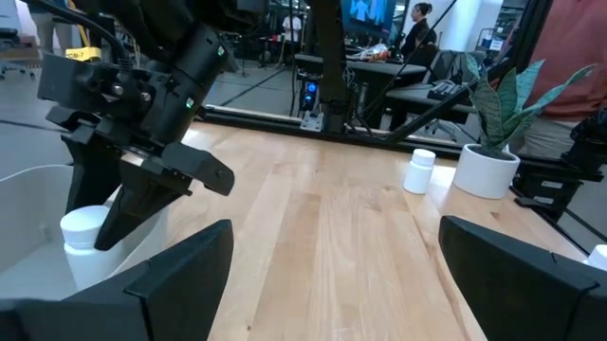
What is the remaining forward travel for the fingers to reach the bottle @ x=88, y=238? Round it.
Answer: Looks like 10 cm.
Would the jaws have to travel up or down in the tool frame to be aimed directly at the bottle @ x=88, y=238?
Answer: It's down in the gripper's frame.
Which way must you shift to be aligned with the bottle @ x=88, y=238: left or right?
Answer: I'm going with left.
